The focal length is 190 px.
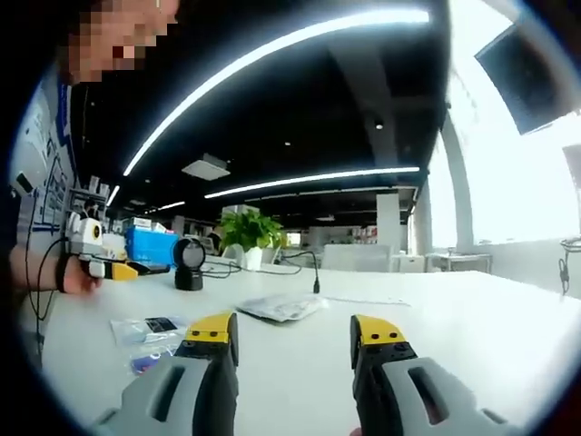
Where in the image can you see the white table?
(473,336)

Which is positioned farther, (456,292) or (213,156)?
(213,156)

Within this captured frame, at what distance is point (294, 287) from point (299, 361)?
0.416 m

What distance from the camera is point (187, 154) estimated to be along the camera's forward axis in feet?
11.357

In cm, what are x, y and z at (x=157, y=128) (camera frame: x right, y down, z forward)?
(-231.9, -153.4, 214.2)

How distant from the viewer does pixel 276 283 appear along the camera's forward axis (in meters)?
0.629

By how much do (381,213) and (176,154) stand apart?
18.016 feet

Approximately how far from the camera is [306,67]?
5.502ft

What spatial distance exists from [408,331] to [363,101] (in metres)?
2.705

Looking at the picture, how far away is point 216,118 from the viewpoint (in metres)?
2.513

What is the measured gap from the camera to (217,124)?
2.666 m

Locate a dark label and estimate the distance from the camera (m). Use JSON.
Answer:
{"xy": [162, 324], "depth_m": 0.191}

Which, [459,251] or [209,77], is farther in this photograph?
[459,251]

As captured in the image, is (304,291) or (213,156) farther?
(213,156)

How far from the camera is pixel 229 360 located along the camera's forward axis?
0.202 ft

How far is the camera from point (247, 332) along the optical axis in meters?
0.243

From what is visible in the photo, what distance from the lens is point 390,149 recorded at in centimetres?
310.7

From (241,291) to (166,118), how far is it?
2918 millimetres

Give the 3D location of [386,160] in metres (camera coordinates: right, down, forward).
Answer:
(1.687, -1.285, 3.468)

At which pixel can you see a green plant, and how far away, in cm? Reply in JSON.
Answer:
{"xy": [250, 232], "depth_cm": 92.0}
